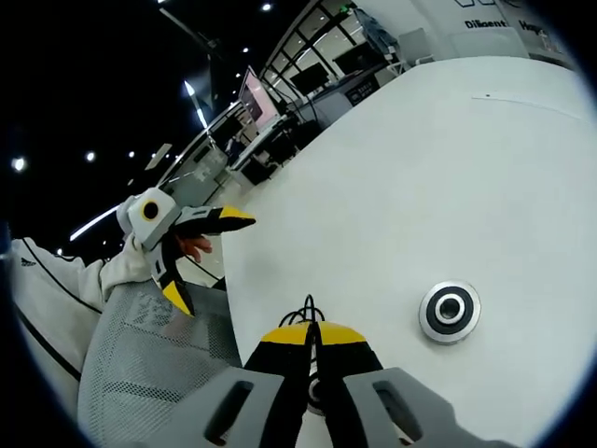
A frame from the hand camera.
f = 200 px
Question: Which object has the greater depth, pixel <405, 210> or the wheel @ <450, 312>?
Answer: pixel <405, 210>

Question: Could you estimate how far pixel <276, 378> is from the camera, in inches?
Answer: 2.0

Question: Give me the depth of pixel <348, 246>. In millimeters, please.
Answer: 205

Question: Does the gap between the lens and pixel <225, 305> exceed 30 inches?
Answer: Nope

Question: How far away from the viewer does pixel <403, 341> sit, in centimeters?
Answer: 10.9

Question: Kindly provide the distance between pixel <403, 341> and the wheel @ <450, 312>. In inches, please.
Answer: 1.6

